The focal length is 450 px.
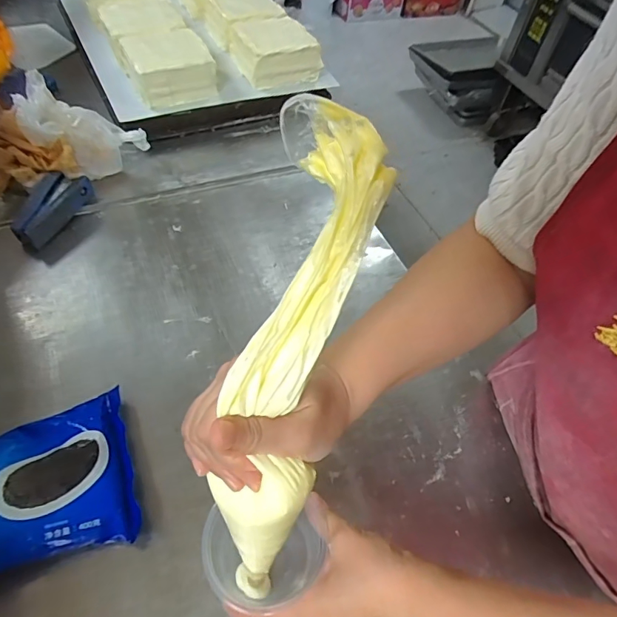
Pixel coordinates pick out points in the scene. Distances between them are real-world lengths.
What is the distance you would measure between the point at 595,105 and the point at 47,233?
61.8 cm

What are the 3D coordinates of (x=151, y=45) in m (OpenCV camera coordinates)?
(-0.258, -0.431, 0.735)

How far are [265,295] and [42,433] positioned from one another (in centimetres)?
28.5

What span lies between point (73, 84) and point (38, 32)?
0.640 feet

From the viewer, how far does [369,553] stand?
0.319 metres

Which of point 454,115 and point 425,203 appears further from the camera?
point 454,115

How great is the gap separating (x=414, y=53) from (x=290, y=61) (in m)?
1.901

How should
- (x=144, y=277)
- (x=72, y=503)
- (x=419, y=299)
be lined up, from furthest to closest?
1. (x=144, y=277)
2. (x=72, y=503)
3. (x=419, y=299)

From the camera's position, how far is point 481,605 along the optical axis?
0.269 metres

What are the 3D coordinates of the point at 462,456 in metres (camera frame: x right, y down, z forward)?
(0.162, 0.156, 0.471)

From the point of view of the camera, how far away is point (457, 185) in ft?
6.709

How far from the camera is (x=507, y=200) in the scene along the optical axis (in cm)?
31.8

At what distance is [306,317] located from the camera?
23.0 centimetres

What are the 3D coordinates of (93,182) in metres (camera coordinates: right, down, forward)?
(-0.316, -0.185, 0.659)

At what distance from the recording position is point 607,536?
0.299 m

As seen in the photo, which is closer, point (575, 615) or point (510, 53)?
point (575, 615)

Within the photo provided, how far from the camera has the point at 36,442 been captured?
1.322ft

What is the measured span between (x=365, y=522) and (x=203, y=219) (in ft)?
1.511

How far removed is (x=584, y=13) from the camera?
1688 millimetres

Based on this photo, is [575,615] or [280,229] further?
[280,229]

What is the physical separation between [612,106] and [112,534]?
1.530ft

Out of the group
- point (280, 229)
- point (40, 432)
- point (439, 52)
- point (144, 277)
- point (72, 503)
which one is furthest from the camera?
point (439, 52)

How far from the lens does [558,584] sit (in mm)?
422
